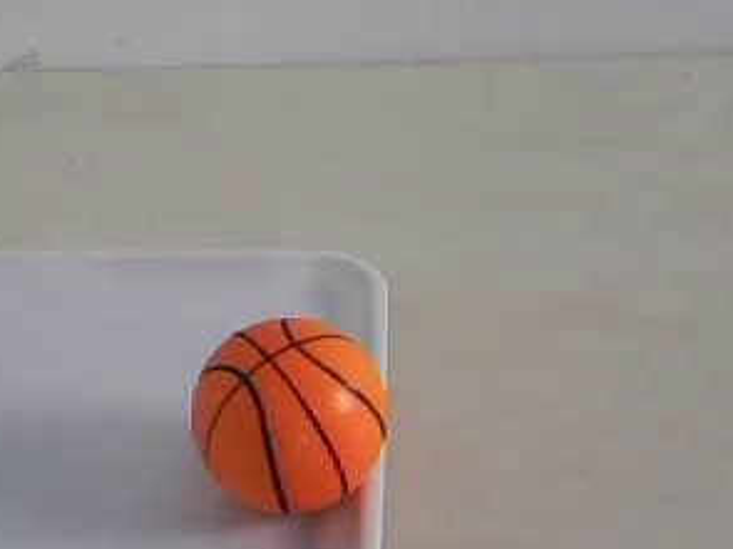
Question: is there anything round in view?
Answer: yes, there's something round in view.

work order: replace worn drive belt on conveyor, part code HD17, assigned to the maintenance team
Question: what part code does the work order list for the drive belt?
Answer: the part code is HD17.

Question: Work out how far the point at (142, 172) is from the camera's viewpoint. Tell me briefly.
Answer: It's 23 inches away.

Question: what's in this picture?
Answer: an orange ball with black basketball-style lines sits in the corner of a white tray on a pale surface.

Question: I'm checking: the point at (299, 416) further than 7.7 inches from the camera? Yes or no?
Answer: yes

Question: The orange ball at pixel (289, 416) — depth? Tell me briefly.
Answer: 14 inches or so.

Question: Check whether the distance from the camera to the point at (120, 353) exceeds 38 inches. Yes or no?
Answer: no

